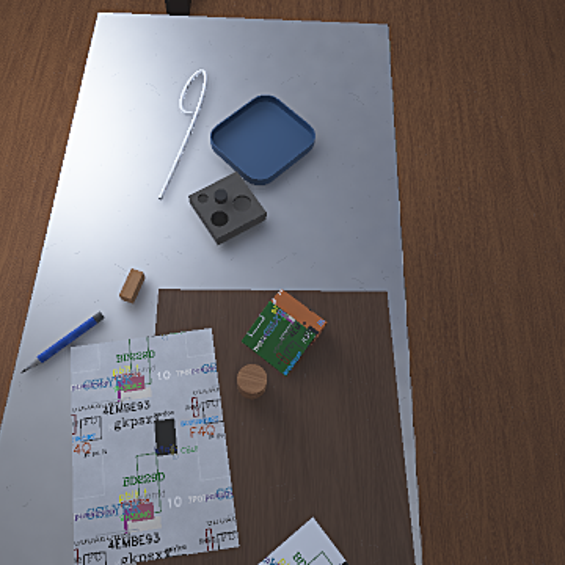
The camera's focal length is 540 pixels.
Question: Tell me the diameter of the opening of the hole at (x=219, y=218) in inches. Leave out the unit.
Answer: 1

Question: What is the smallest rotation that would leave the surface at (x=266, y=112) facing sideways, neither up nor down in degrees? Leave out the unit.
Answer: 90

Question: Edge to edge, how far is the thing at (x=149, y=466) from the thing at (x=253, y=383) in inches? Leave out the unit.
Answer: 1

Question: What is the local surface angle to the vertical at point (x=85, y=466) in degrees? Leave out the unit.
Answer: 90

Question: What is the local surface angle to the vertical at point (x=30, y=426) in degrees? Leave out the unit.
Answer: 90

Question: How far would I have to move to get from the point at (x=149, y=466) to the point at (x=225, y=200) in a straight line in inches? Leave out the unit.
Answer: 16

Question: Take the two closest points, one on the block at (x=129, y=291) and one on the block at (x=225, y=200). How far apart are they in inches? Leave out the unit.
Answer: 5

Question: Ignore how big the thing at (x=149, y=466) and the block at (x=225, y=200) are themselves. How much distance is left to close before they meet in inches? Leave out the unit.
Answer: 6

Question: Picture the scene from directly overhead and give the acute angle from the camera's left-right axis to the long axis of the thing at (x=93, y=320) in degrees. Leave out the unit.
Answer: 41

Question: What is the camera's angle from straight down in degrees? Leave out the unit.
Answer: 24

